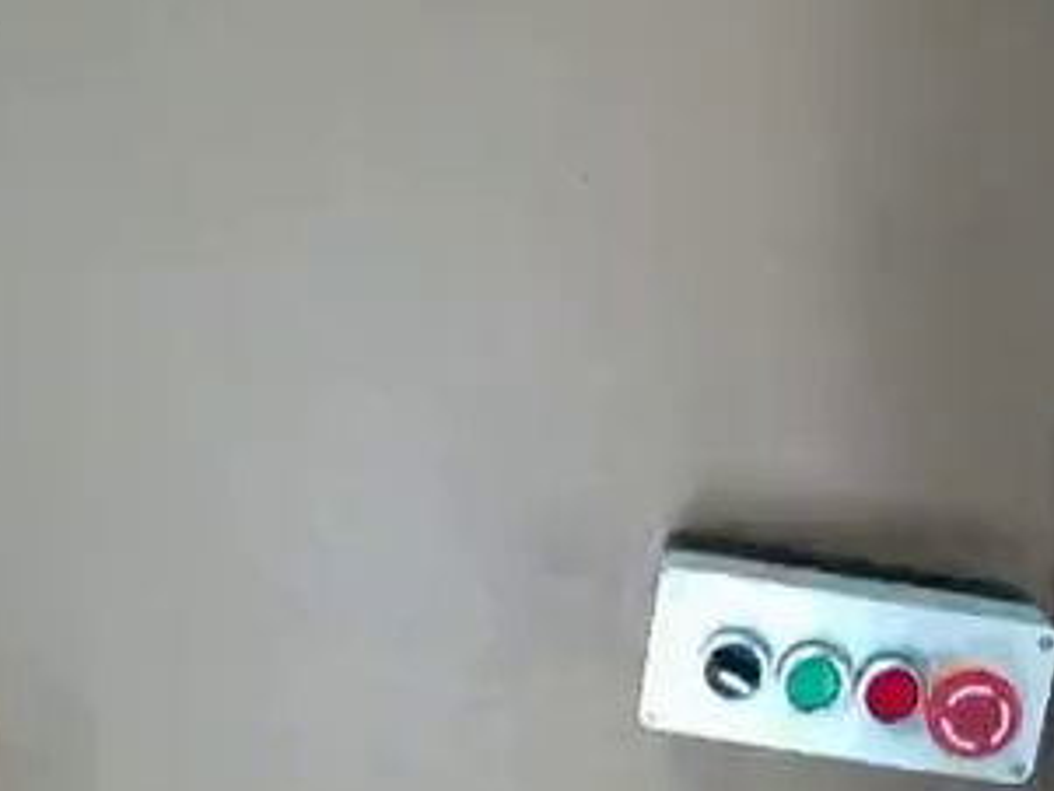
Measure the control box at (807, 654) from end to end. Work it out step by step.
Real size ~ 16.9 cm
Edge pixels: (653, 631), (1051, 692)
Size in the image = sqrt((1051 - 653)**2 + (692 - 631)**2) = 403 px
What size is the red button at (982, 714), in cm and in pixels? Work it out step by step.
Real size ~ 3.8 cm
Edge pixels: (929, 714), (1020, 714)
Size in the image = 1020 - 929 = 91 px
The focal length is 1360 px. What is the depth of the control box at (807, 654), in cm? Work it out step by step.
Distance from the camera = focal length * real size / size in the image = 1360 * 16.9 / 403 = 57.0 cm
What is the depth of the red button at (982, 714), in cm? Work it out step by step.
Distance from the camera = focal length * real size / size in the image = 1360 * 3.8 / 91 = 56.8 cm
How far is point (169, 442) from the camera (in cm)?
61.6
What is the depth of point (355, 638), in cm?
63.4
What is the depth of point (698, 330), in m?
0.61
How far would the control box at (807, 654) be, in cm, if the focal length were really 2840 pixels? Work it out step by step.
Distance from the camera = focal length * real size / size in the image = 2840 * 16.9 / 403 = 119.1 cm
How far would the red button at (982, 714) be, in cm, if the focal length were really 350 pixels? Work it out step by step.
Distance from the camera = focal length * real size / size in the image = 350 * 3.8 / 91 = 14.6 cm
